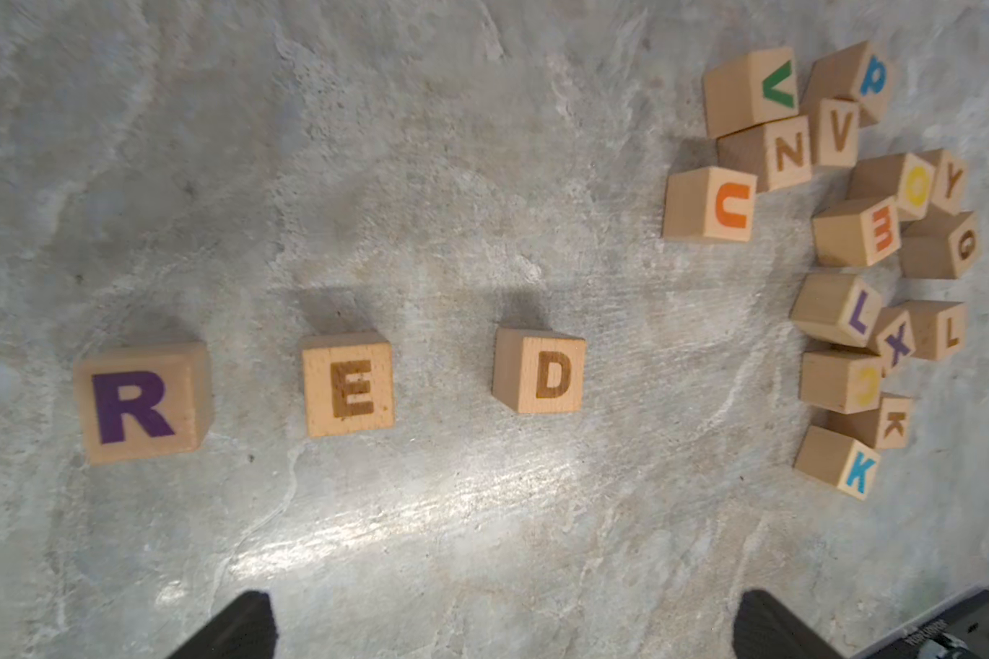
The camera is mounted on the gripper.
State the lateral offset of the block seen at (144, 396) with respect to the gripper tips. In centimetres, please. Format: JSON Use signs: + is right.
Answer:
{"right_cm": -11}
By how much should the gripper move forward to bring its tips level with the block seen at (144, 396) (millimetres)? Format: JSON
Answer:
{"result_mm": 61}
